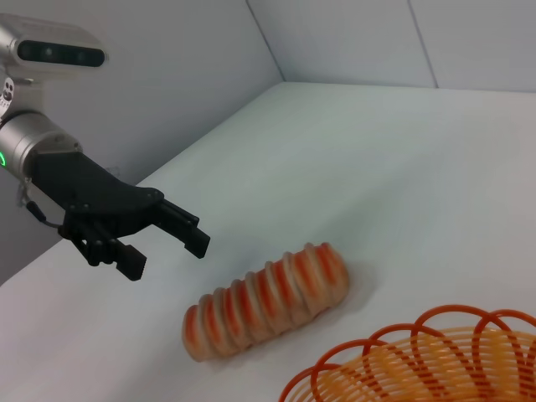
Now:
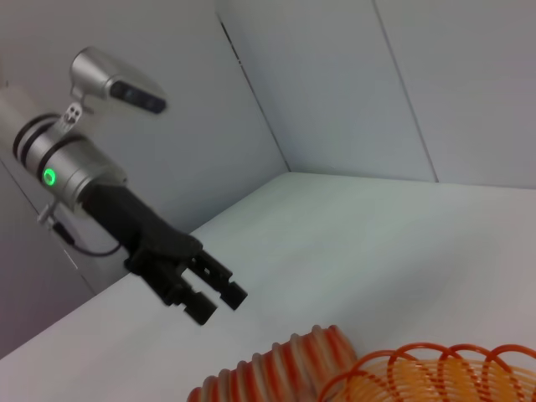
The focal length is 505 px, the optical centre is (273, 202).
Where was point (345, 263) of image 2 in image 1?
[340, 178]
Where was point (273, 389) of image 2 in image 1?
[266, 305]
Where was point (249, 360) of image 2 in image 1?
[242, 278]
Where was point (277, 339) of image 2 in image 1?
[271, 258]
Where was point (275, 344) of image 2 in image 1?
[267, 263]
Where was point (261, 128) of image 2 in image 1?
[253, 35]
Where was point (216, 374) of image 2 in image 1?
[211, 292]
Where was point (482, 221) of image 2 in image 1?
[481, 129]
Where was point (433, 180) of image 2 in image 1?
[433, 86]
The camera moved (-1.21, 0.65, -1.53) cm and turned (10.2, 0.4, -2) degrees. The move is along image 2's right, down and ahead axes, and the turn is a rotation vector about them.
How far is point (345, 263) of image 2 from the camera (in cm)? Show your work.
In image 1: (340, 178)
Lens distortion: small
With the camera's turn undone = (340, 178) rotated by (-10.2, -0.4, 2) degrees = (336, 271)
Parallax in x = 336 - 345 = -9 px, too small to triangulate
Depth ≈ 57.7 cm
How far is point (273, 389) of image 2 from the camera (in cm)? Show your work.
In image 1: (266, 305)
Lens distortion: small
With the camera's turn undone = (266, 305) rotated by (-10.2, -0.4, 2) degrees = (257, 403)
Parallax in x = 257 - 273 = -16 px
Pixels from centre = 257 - 273 = -16 px
Depth = (focal length · move right - pixels from centre · move ahead) / parallax = (505 · (-1.21) - (-16) · (-1.53)) / (-16) = (-611.05 - 24.48) / (-16) = -635.53 / (-16) = 39.7 cm
